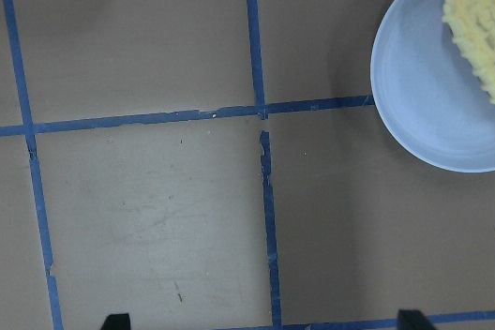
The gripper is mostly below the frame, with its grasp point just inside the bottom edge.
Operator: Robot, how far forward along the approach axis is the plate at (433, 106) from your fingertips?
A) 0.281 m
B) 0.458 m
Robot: A)
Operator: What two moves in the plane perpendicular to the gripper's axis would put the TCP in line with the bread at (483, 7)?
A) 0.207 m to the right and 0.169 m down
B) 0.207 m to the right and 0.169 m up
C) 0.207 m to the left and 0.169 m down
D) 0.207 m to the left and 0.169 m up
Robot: B)
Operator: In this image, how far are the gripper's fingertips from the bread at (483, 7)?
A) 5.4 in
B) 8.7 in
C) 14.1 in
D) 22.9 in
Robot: C)
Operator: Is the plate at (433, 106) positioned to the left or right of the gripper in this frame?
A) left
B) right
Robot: B)
